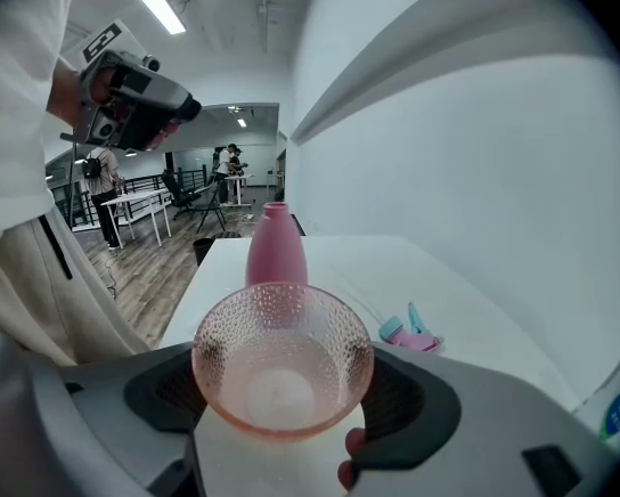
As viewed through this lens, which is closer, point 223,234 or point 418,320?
point 418,320

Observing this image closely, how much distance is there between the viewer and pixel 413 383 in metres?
0.049

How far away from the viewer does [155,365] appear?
39 mm

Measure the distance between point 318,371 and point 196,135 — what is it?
584.6cm

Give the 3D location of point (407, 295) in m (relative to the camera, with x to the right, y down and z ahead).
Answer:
(0.208, 0.096, 0.340)

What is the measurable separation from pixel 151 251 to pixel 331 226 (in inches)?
96.26

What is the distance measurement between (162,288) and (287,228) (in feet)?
5.894

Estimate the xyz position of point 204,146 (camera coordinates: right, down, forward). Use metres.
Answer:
(-2.878, -2.969, 4.003)

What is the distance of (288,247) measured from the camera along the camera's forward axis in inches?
7.22

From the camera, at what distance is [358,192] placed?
1048 mm

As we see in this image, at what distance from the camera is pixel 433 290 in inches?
14.33

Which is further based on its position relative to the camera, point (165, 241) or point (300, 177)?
point (300, 177)

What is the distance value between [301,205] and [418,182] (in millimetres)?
2431

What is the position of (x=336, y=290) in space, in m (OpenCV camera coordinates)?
(0.054, 0.082, 0.337)

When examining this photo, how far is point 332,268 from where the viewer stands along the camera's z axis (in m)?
0.410

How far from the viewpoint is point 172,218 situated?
10.480ft

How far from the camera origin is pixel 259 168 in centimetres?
476.2

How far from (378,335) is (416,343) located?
5.7 cm

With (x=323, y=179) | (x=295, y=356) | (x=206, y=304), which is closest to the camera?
(x=295, y=356)

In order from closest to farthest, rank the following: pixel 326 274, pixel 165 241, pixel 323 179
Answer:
pixel 326 274 < pixel 323 179 < pixel 165 241

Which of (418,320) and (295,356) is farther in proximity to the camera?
(418,320)

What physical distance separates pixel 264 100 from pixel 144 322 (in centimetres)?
359.3

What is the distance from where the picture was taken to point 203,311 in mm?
240
